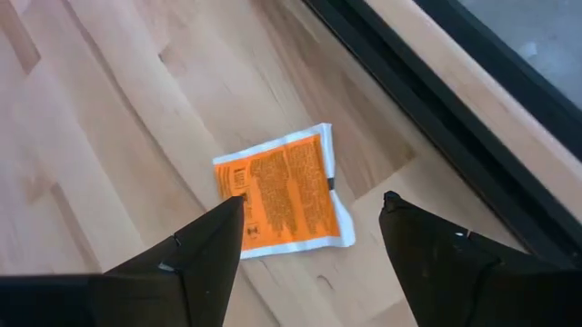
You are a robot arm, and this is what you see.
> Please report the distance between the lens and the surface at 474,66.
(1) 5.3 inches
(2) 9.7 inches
1
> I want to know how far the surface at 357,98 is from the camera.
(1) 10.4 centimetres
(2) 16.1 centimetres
2
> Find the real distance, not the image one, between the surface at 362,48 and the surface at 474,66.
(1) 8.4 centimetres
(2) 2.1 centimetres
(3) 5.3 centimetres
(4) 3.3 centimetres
3
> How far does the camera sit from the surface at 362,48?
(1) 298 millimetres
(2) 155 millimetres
2
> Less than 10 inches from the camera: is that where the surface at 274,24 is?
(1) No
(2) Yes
2
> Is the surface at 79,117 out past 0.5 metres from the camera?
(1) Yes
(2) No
2
